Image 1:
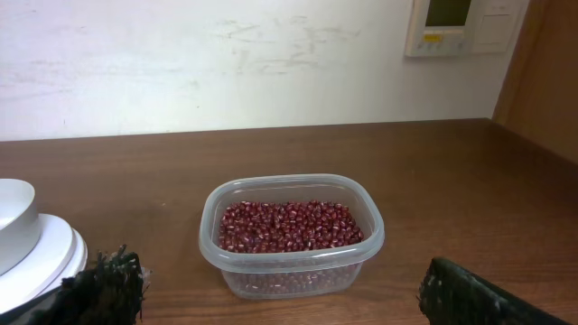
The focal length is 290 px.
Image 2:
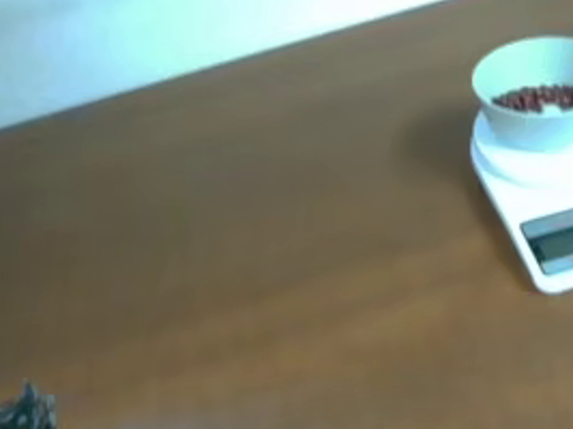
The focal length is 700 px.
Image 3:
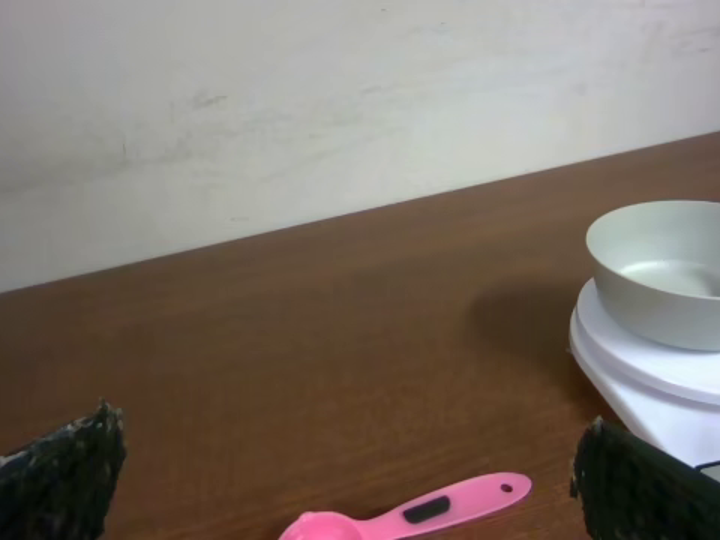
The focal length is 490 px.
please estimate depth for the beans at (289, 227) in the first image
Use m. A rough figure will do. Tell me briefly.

About 0.29 m from the camera.

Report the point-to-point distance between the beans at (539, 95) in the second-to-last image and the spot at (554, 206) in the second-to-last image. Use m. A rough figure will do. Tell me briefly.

0.13 m or so.

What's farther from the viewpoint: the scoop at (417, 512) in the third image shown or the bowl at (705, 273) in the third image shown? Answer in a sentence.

The bowl is deeper.

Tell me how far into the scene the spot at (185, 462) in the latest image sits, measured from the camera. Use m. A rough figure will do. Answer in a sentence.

I'd estimate 0.32 m.

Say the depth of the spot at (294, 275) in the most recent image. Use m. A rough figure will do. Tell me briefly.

0.52 m or so.

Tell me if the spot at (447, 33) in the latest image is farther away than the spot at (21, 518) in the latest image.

yes

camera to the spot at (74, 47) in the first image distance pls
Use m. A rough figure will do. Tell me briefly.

Roughly 0.52 m.

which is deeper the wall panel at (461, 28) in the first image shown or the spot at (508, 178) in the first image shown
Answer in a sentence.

I think the wall panel at (461, 28) in the first image shown.

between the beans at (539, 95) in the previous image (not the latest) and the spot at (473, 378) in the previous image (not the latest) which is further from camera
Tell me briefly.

the beans at (539, 95) in the previous image (not the latest)

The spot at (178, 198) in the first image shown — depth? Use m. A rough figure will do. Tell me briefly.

Around 0.41 m.

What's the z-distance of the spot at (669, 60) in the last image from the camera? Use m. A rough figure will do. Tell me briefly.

Around 0.62 m.

